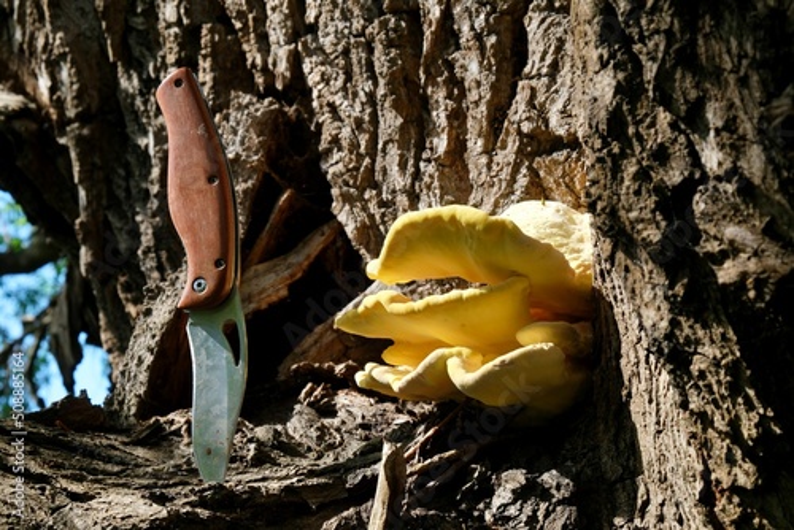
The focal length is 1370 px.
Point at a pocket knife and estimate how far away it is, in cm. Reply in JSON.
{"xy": [205, 268], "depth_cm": 66.0}
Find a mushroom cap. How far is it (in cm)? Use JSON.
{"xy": [478, 256], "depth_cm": 57.8}
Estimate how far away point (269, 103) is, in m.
0.793
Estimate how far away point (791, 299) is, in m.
0.509
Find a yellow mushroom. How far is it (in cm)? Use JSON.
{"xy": [491, 316], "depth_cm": 57.9}
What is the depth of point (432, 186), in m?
0.714
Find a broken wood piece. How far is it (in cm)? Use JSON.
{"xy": [283, 270], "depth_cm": 77.6}
